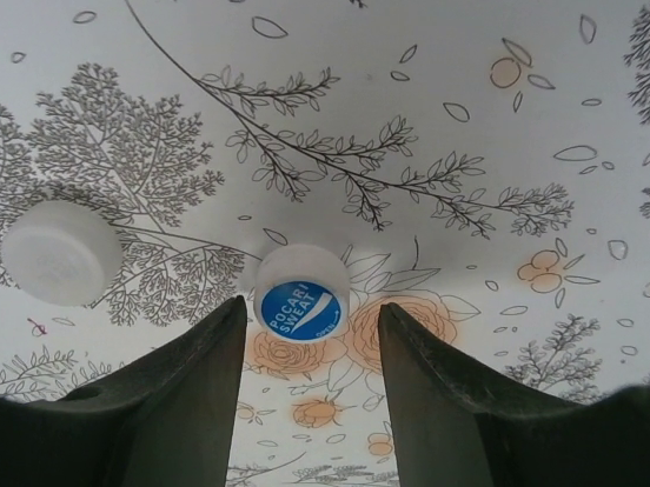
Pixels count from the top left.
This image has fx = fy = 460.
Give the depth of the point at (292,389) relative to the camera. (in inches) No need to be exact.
7in.
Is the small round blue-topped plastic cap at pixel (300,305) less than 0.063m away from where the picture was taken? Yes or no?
No.
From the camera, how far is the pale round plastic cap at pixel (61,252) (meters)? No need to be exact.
0.13m.
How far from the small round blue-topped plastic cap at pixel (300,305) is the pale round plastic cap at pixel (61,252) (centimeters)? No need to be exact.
7cm.
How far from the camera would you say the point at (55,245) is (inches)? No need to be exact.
5in.
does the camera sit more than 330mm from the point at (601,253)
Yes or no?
No.
